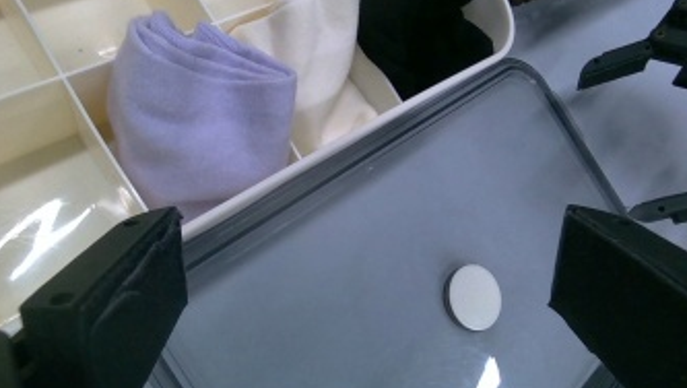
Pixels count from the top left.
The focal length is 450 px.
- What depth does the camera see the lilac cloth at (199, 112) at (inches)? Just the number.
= 5.9
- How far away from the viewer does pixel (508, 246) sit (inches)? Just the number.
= 10.7
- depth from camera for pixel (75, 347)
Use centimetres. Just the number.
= 5.7
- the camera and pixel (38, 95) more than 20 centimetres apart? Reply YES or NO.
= NO
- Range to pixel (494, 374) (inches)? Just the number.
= 9.6
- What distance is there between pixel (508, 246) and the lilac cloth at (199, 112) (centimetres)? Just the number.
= 20.0
